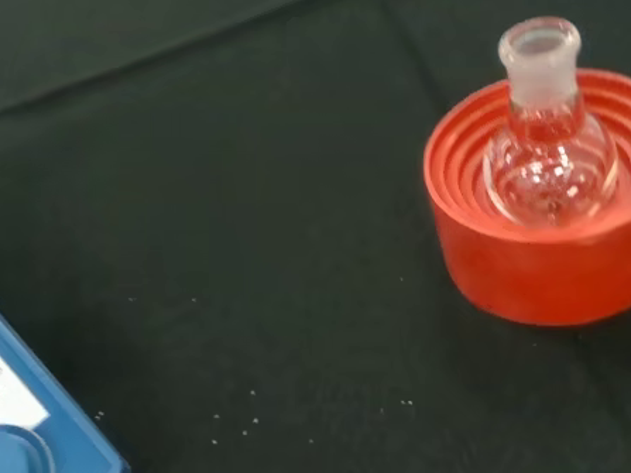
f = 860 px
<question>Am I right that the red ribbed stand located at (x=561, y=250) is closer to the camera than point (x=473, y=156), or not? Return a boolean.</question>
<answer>True</answer>
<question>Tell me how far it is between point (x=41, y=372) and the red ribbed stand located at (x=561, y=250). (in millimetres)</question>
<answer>Roughly 196 millimetres.</answer>
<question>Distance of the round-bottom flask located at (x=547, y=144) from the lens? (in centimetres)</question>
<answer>Roughly 32 centimetres.</answer>
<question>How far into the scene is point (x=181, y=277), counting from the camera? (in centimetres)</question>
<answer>Roughly 40 centimetres.</answer>
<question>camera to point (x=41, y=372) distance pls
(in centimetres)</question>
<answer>Roughly 32 centimetres.</answer>
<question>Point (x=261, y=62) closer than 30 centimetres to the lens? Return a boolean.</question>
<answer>False</answer>
